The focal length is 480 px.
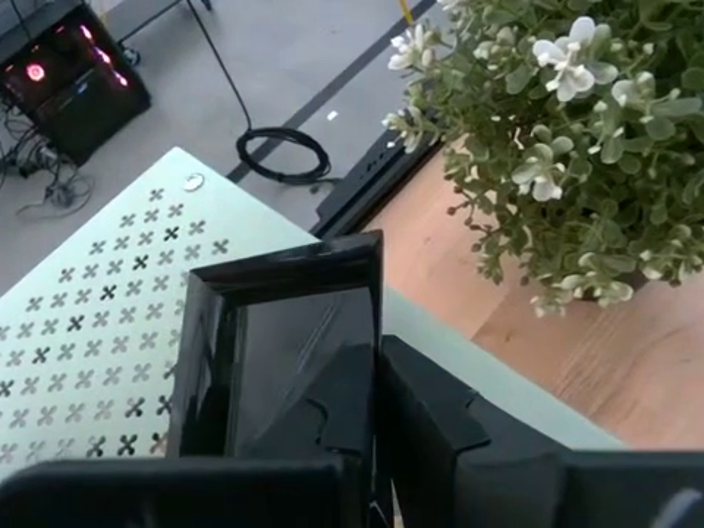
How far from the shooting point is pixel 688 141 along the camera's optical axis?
0.470 ft

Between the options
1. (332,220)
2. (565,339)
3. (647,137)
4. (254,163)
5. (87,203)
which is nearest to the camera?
(647,137)

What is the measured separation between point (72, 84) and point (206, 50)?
2.102 feet

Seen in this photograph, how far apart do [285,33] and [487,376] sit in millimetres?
2303

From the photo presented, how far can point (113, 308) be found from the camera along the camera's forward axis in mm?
167

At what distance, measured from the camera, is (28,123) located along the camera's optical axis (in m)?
2.057

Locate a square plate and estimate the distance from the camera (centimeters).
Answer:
[292,352], 12.1 centimeters

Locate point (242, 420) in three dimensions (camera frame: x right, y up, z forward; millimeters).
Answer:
(-28, -40, 121)

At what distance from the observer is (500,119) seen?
0.567 ft

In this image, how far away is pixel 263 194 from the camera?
1.593m

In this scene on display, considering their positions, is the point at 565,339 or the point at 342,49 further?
the point at 342,49

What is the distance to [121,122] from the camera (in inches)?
81.18

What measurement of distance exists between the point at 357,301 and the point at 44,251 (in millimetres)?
2038

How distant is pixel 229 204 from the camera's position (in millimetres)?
181

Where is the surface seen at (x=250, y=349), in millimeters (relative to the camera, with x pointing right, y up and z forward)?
(-28, -23, 126)

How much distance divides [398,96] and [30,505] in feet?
5.828

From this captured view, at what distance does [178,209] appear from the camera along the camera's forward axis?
18.7 cm

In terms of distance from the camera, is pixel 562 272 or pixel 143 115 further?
pixel 143 115
